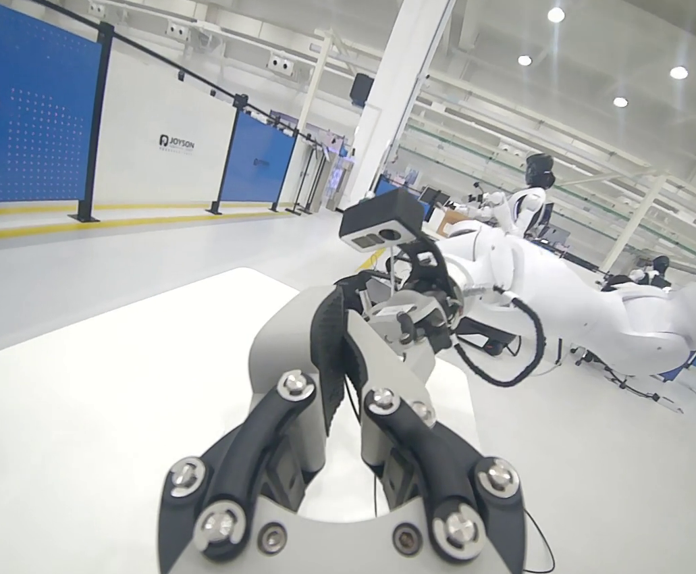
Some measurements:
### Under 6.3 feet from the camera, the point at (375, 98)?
No.

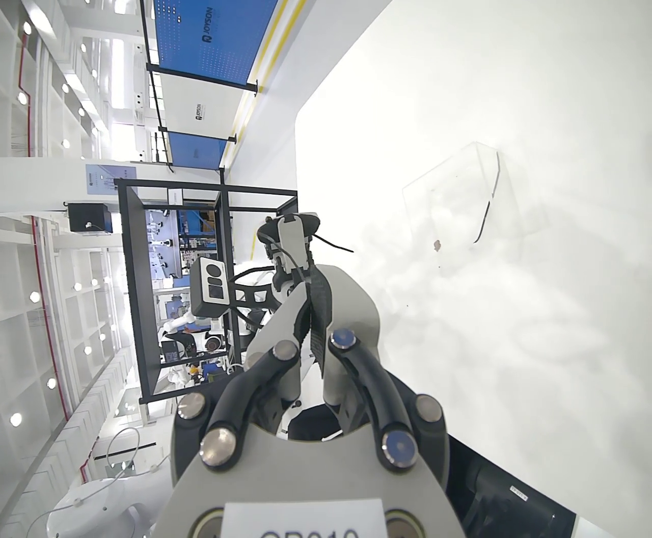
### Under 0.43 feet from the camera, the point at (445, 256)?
No.

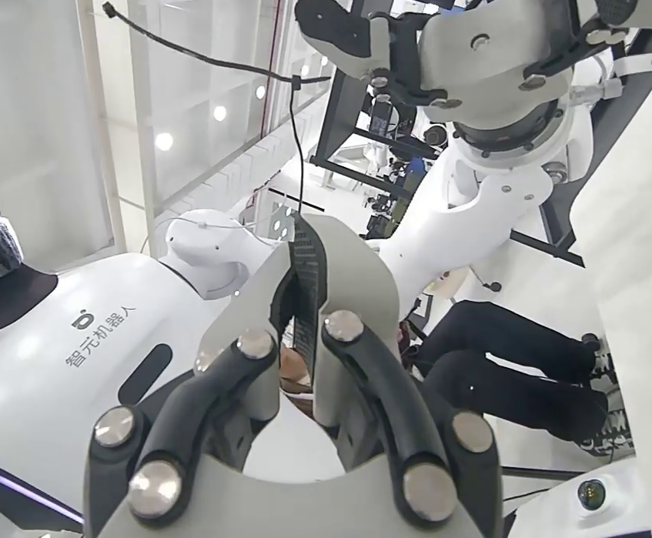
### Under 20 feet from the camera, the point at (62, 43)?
Yes.

